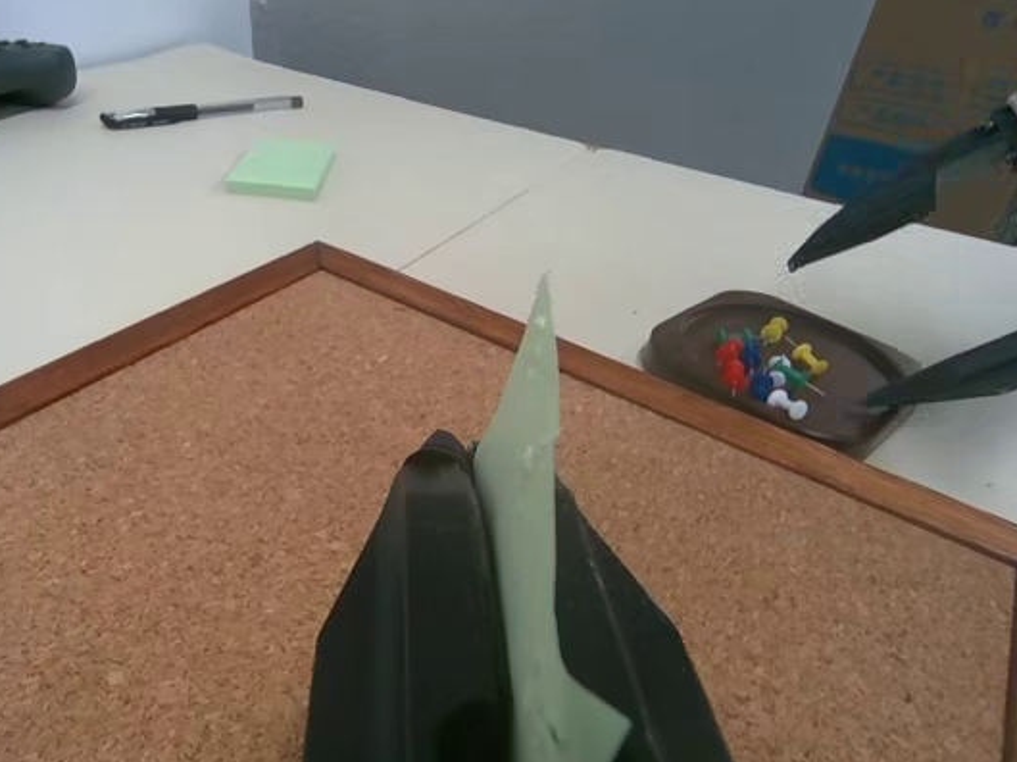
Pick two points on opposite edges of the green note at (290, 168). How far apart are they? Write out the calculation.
True size ≈ 5.4 cm
Endpoints: (239, 163), (326, 173)
Size in pixels = √((326 − 239)² + (173 − 163)²) = 88 px
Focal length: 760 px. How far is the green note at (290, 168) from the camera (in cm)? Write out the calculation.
Depth = focal length × true size / size in pixels = 760 × 5.4 / 88 = 46.6 cm
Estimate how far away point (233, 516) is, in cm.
20.7
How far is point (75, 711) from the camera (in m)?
0.159
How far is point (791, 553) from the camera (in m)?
0.211
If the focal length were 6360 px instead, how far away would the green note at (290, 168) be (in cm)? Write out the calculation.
Depth = focal length × true size / size in pixels = 6360 × 5.4 / 88 = 390.3 cm
